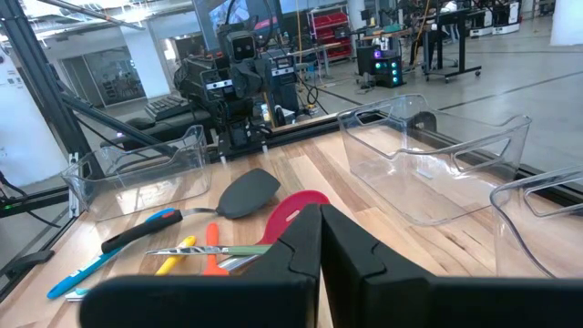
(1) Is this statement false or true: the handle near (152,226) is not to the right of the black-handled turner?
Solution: true
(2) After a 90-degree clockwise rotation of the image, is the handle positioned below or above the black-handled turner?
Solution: above
